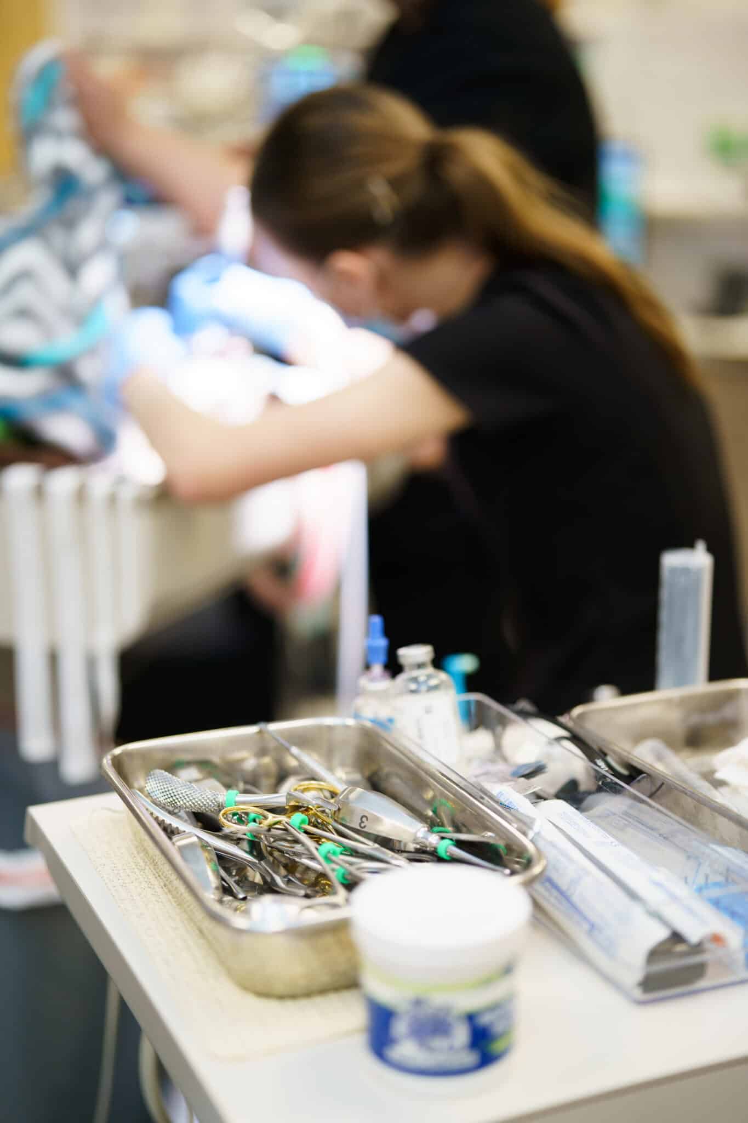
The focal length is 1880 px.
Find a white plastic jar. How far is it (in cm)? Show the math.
Pixel: (439, 970)
Edge pixels: (439, 865), (441, 1092)
Apparent span = sqrt((441 - 439)^2 + (1092 - 865)^2) = 227 px
Physical span ≈ 9.8 cm
Depth = focal length * physical span / apparent span = 1880 * 9.8 / 227 = 81.2 cm
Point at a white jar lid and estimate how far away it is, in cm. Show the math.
Pixel: (439, 918)
Edge pixels: (351, 918), (528, 916)
Apparent span = sqrt((528 - 351)^2 + (918 - 916)^2) = 177 px
Physical span ≈ 7.7 cm
Depth = focal length * physical span / apparent span = 1880 * 7.7 / 177 = 81.8 cm
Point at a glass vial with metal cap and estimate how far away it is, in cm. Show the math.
Pixel: (427, 704)
Edge pixels: (407, 647), (452, 767)
Apparent span = sqrt((452 - 407)^2 + (767 - 647)^2) = 128 px
Physical span ≈ 7.4 cm
Depth = focal length * physical span / apparent span = 1880 * 7.4 / 128 = 108.7 cm
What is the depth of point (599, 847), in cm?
94.9
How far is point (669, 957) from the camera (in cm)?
88.4
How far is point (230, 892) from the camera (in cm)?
93.8
